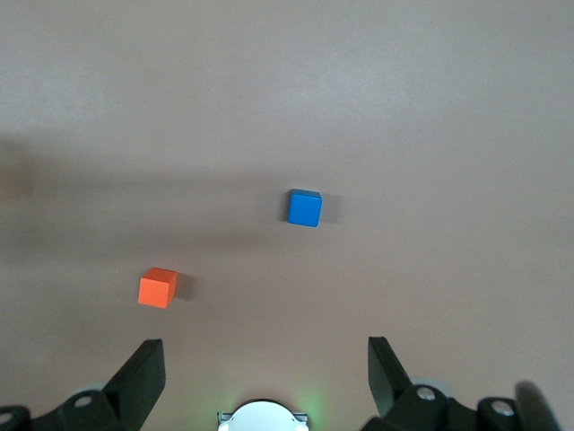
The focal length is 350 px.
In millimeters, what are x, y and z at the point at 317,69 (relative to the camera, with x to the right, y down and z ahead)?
(45, -236, 554)

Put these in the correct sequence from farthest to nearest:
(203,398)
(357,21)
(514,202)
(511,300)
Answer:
1. (203,398)
2. (511,300)
3. (514,202)
4. (357,21)

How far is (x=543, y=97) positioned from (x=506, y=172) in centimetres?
13.0

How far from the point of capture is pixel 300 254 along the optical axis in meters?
0.634

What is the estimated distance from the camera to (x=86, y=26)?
0.541 metres

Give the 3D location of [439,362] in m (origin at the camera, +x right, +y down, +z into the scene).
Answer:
(0.300, 0.291, 0.689)

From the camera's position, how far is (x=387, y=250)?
630mm

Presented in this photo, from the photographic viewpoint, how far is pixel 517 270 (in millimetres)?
638

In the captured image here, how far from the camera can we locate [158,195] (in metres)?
0.610

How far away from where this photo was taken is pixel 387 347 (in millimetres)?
134

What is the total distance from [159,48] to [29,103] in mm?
240

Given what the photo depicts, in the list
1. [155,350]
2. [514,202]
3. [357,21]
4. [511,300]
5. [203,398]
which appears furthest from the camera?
[203,398]

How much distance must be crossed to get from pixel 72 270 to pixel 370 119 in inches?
23.93

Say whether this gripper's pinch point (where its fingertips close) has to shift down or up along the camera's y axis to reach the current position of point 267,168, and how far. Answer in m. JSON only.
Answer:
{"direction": "up", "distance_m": 0.143}

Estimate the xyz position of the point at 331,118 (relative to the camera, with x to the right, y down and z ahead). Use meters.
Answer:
(0.070, -0.163, 0.573)

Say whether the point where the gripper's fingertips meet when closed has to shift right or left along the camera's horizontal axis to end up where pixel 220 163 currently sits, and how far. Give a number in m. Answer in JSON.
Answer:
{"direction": "left", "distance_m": 0.107}

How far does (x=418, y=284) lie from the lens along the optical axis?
64.6 cm

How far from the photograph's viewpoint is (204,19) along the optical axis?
53.7cm

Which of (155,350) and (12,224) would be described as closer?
(155,350)

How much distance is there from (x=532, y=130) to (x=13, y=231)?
0.927 metres

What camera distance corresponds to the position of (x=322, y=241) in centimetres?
62.7

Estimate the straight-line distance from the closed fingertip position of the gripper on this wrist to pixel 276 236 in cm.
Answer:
46.3

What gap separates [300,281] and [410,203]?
24.3 cm

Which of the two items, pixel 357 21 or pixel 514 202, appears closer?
pixel 357 21

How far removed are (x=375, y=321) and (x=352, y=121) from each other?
37.5 cm

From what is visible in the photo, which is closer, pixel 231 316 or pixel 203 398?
pixel 231 316

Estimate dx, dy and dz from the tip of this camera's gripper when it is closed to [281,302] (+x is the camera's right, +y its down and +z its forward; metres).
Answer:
(-0.005, 0.102, 0.495)
